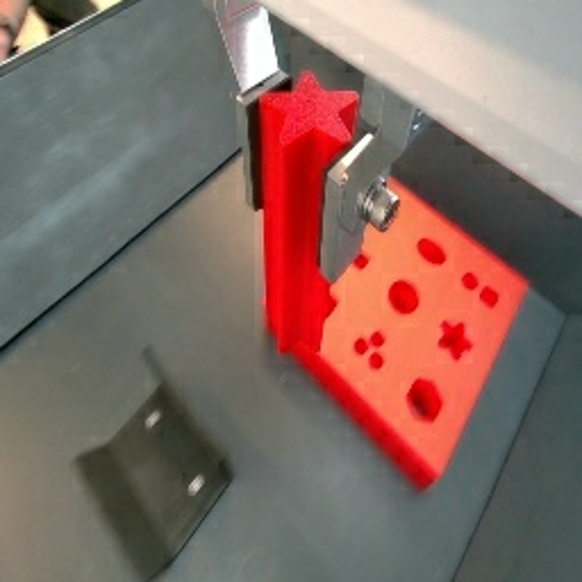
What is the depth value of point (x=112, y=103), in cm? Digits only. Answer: 48.9
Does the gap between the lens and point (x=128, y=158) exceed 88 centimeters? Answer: Nope
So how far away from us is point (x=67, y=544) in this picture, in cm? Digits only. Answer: 35.2
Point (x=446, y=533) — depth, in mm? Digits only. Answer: 363
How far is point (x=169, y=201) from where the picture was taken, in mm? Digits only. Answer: 531
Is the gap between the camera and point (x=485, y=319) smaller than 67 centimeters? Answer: Yep
